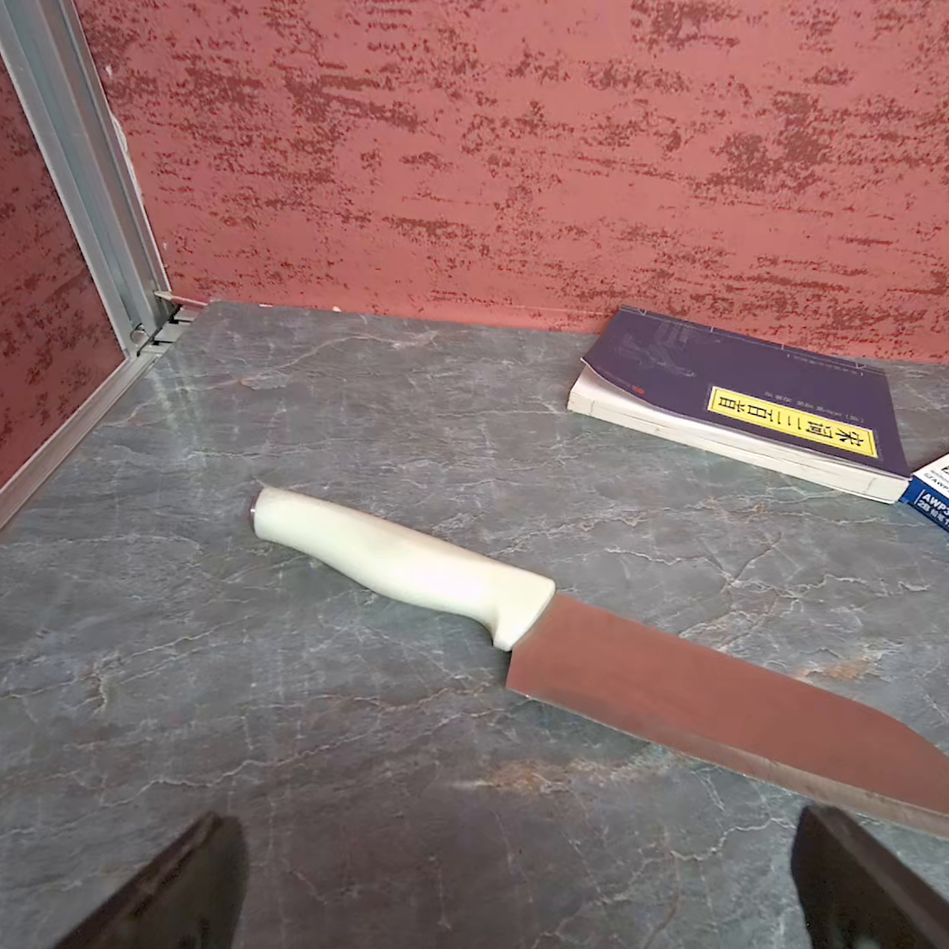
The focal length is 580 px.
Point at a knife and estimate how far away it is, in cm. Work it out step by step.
Pixel: (660, 689)
Endpoints: (617, 729), (657, 630)
Apparent size = √((657 − 617)² + (729 − 630)²) = 107 px
True size ≈ 4.2 cm
Depth = focal length × true size ÷ apparent size = 580 × 4.2 ÷ 107 = 22.8 cm
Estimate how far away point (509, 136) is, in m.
0.366
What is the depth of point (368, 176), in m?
0.384
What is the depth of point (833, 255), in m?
0.402
